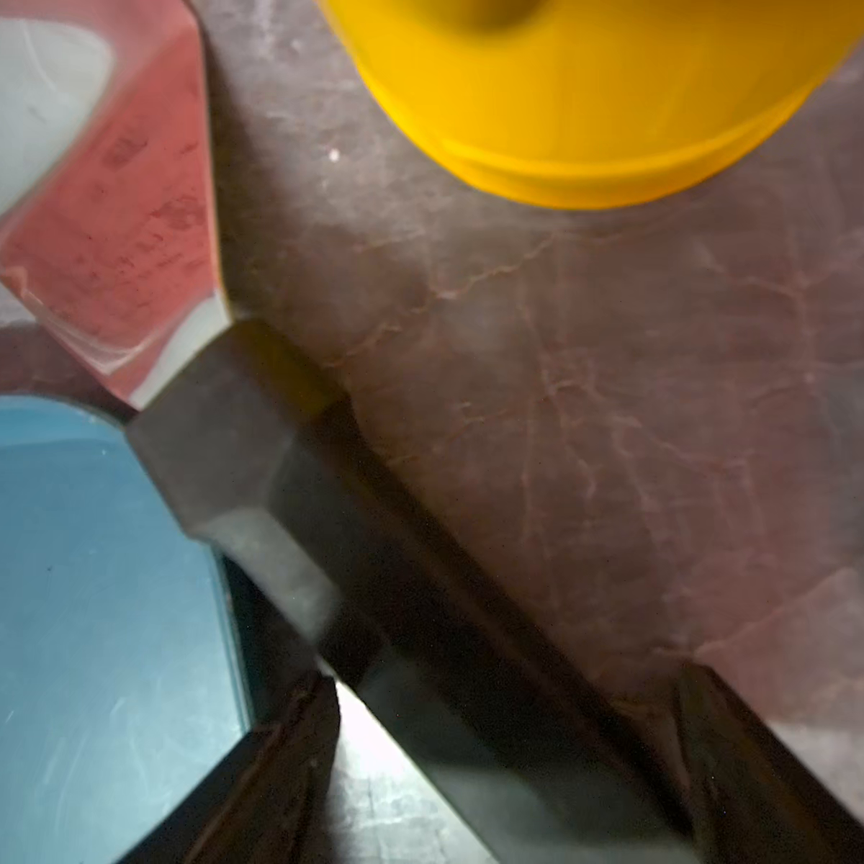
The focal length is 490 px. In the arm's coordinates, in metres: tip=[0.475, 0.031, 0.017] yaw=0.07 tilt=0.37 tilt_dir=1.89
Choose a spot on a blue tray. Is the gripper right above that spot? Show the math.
Blue tray: at (34, 703)
Spot straight below the gripper: (501, 699)
Gap right in the image ≈ -0.104 m
Gap up in the image ≈ -0.009 m
Image right, in the arm's axes = (cos(yaw), sin(yaw)) = (cos(0.07), sin(0.07)) = (0.998, 0.070)
Image up, in the arm's axes = (-sin(yaw), cos(yaw)) = (-0.070, 0.998)
Move = gap right × image right + gap up × image up = -0.104 × (0.998, 0.070) + (-0.009) × (-0.070, 0.998) = (-0.103, -0.016) m
Goal = tip + move = (0.475, 0.031) + (-0.103, -0.016) = (0.372, 0.015) m
Length of the move = √((-0.103)² + (-0.016)²) = 0.104 m
Lined up (within 0.02 m)? 0.104 ≥ 0.02, so no
